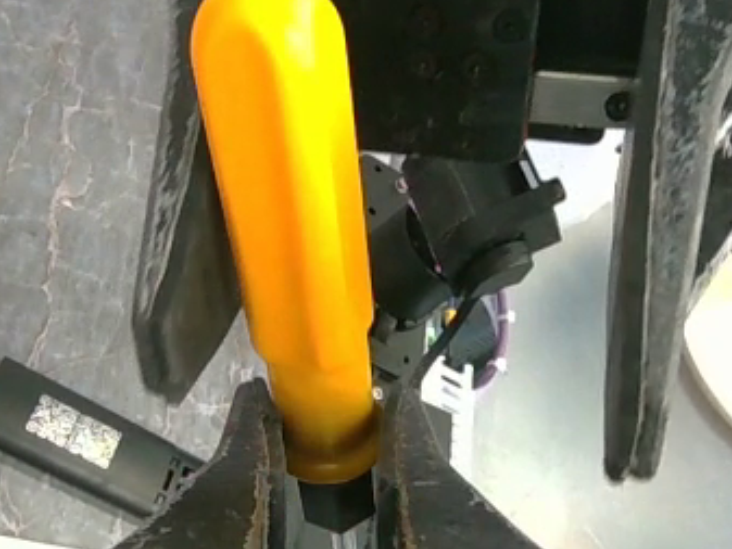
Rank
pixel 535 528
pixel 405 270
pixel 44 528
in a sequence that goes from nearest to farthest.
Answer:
pixel 44 528
pixel 405 270
pixel 535 528

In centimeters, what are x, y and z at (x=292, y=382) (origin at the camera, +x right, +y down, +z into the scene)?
(-1.0, 1.5, 11.7)

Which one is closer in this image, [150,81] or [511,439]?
[150,81]

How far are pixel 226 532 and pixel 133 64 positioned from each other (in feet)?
1.58

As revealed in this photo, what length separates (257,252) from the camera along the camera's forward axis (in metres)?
0.10

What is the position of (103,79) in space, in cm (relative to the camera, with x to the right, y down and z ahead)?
(-15.6, -11.5, 50.2)

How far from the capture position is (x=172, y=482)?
0.40 m

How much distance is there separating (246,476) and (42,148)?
39.9cm

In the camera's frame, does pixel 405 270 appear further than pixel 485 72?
Yes

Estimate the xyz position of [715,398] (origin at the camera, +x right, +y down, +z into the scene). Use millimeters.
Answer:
(296, 105, 722)

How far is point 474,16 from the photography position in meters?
0.15

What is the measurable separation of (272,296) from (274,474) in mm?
22

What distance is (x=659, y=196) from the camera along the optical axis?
0.328 feet

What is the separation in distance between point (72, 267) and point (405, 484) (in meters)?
0.37

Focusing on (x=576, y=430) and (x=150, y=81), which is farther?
(x=576, y=430)

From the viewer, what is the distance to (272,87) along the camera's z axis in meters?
0.09

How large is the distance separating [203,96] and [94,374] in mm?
342

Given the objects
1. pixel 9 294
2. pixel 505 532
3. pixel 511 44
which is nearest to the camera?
pixel 505 532

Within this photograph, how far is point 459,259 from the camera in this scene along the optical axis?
454mm

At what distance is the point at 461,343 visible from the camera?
57.3 cm

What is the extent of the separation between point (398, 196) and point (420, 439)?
473 millimetres

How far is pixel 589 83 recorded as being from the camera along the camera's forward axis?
0.517 ft

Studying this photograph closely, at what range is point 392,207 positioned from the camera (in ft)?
1.91
